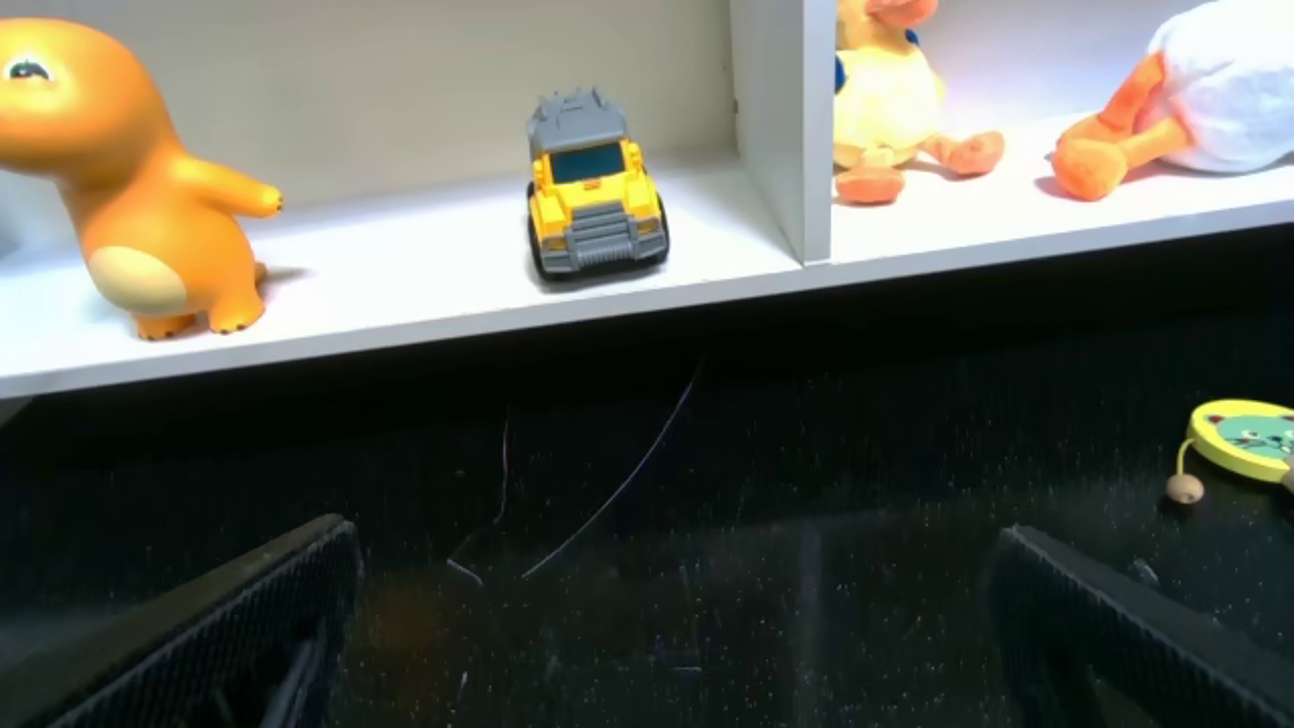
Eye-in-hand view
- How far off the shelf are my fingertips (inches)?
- 2.4 inches
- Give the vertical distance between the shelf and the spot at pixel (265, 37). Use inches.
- 4.1 inches
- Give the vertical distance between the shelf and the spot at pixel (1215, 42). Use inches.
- 2.4 inches
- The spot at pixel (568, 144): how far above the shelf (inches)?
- 2.5 inches
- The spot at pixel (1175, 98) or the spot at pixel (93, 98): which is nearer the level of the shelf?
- the spot at pixel (1175, 98)
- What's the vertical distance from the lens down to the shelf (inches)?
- 5.8 inches
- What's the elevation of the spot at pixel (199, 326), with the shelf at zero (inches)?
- 0.0 inches
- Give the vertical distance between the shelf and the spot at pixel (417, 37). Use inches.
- 3.6 inches
